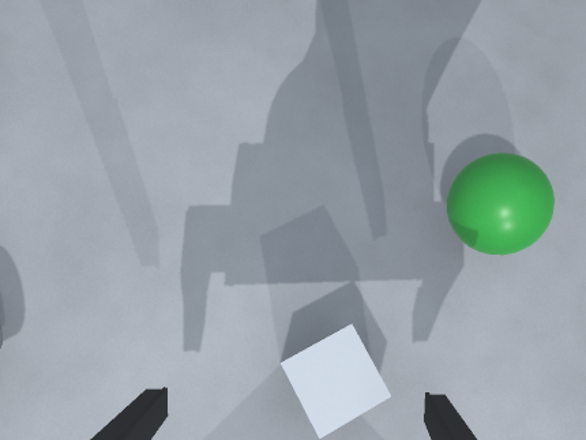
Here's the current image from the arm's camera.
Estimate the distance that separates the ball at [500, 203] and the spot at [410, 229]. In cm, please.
5 centimeters.
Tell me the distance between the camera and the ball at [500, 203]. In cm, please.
18 centimeters.
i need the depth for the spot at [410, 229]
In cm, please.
22 centimeters.
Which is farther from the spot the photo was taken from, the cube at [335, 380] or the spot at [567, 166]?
The spot at [567, 166].
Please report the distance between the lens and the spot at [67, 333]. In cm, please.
20 centimeters.
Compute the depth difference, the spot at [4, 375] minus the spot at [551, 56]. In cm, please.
-5 centimeters.
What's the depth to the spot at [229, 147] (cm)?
23 centimeters.
